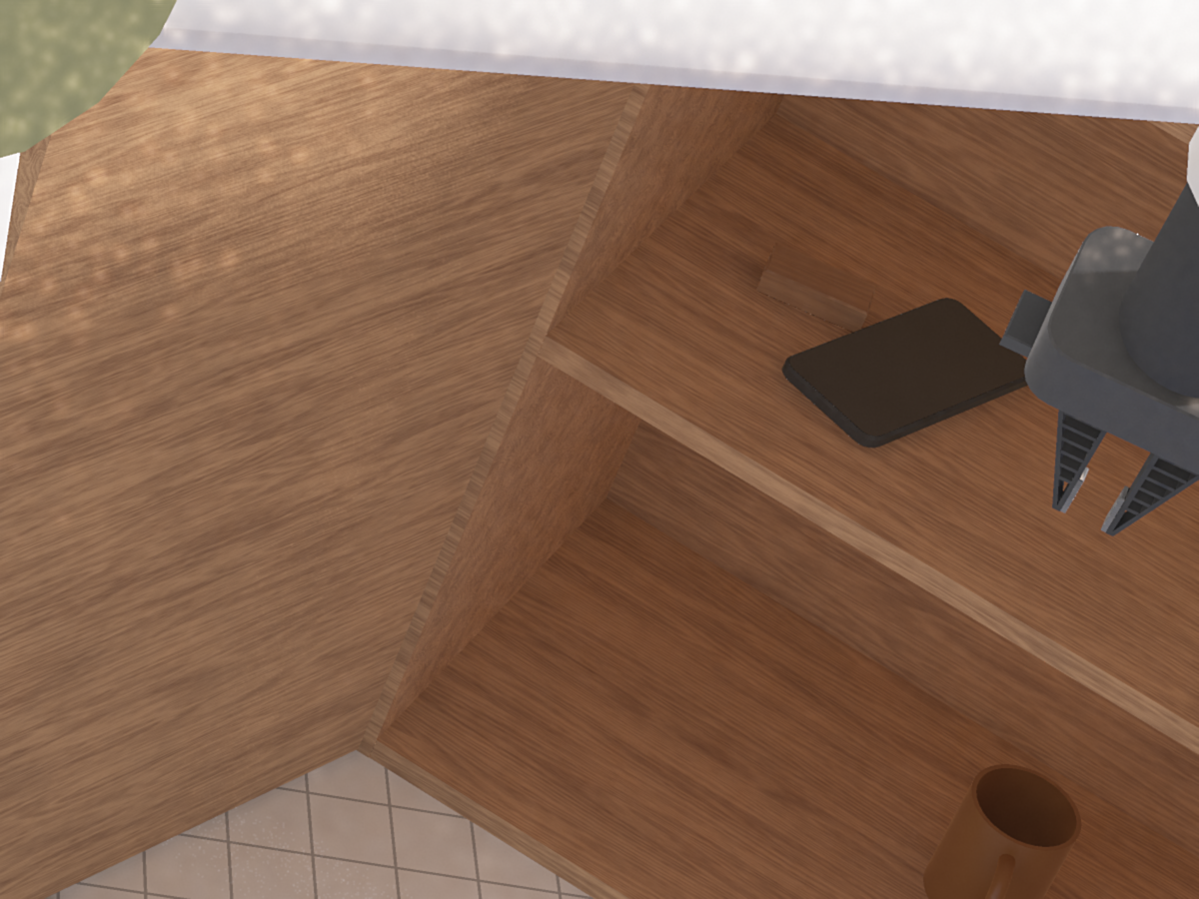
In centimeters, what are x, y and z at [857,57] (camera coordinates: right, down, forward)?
(5.3, -8.1, 89.0)

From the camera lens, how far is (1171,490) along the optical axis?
4.139 feet

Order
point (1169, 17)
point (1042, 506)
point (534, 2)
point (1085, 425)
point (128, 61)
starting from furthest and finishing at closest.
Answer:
point (1042, 506), point (1085, 425), point (1169, 17), point (534, 2), point (128, 61)

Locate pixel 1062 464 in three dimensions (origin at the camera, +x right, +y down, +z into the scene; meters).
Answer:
(0.137, 0.005, 1.274)

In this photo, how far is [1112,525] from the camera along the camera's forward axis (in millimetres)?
1290

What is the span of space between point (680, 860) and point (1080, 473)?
1206mm

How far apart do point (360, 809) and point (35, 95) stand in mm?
1724

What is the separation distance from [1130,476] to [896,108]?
270mm

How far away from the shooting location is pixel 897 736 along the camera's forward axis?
2.601 metres

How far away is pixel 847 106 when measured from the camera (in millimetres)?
2476

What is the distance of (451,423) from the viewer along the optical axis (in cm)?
226.6

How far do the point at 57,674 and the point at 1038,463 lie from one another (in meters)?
0.550

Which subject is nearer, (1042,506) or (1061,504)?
(1061,504)

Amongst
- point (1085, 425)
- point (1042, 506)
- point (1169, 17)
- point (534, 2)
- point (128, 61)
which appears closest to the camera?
point (128, 61)

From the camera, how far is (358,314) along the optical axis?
2.112 meters

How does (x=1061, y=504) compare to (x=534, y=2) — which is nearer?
(x=534, y=2)

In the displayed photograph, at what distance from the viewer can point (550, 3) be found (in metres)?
0.808

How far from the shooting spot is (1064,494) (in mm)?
1287

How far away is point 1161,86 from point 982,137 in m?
1.473

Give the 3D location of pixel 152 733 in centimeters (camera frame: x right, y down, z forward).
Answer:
(-23.3, 14.8, 224.9)

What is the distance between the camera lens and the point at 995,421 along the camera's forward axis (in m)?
2.340

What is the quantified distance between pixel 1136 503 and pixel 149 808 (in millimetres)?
1115

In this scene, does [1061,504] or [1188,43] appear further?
[1061,504]
